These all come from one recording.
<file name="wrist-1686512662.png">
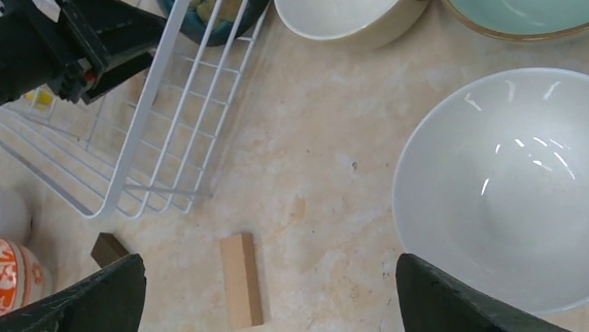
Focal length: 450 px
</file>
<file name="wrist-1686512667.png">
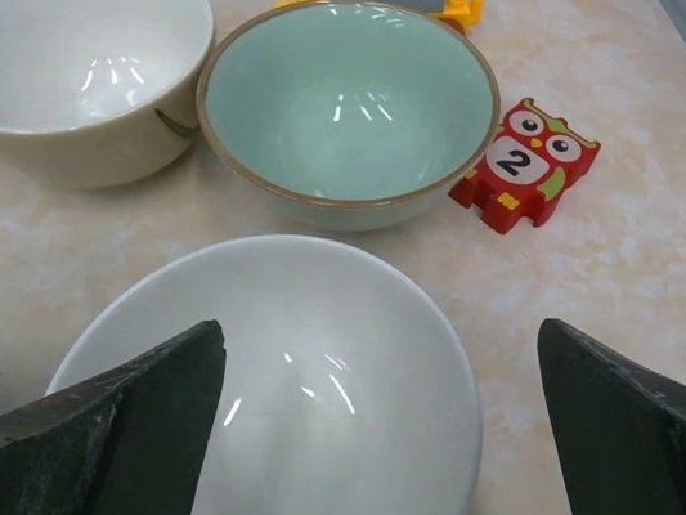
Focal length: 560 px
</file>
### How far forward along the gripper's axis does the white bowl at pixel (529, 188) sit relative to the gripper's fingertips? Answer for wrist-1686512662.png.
9.4 cm

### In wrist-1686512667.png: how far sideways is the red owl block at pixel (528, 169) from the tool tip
right 6.7 cm

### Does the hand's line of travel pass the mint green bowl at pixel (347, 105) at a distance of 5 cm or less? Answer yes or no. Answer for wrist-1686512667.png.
yes

